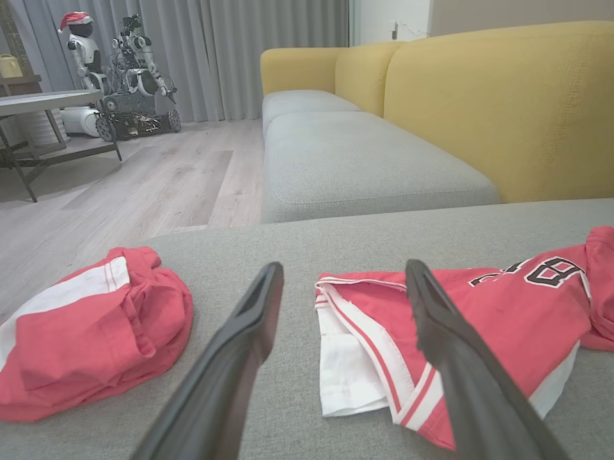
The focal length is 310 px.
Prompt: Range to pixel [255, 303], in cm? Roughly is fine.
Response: 9 cm.

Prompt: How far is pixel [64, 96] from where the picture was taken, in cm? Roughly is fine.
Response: It's 181 cm away.

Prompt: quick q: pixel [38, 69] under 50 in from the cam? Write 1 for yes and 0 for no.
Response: 0

